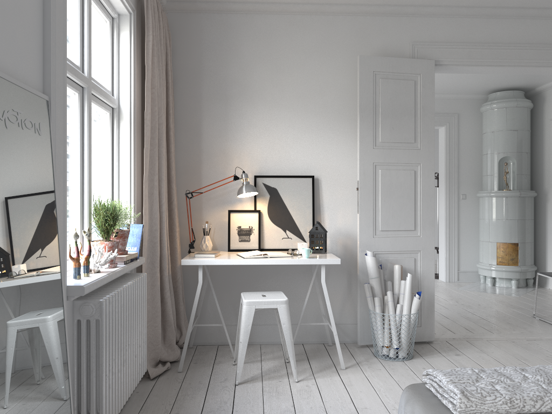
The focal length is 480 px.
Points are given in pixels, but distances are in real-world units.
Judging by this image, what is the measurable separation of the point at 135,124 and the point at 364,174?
181cm

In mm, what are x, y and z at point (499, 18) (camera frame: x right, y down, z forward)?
(1893, -1583, 4040)

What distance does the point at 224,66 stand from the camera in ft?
12.9

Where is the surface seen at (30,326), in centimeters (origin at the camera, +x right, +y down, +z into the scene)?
(-77, 38, 151)

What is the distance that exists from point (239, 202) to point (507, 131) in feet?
14.8

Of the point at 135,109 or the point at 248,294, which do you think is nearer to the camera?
the point at 135,109

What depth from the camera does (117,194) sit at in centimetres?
298

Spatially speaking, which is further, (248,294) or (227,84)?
(227,84)

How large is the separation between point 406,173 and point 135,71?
2221 millimetres

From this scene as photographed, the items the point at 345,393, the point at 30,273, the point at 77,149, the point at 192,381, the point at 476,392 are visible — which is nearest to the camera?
the point at 476,392

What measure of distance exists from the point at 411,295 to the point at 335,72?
1906mm

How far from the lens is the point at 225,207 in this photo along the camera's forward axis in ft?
12.9

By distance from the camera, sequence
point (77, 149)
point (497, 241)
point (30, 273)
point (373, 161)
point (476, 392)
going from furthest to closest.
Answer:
point (497, 241) → point (373, 161) → point (77, 149) → point (30, 273) → point (476, 392)

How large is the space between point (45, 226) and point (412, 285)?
3.03 meters

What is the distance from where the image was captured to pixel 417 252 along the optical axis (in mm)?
3934

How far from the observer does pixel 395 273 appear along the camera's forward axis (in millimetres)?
3806

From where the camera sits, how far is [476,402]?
1368 mm

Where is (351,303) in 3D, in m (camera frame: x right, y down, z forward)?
(0.63, 0.82, 3.99)

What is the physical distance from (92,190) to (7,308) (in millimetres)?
1374

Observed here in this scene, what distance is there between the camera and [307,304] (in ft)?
13.0

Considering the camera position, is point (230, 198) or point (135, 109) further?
point (230, 198)

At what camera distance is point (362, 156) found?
3.83m

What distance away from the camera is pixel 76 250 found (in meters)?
2.12
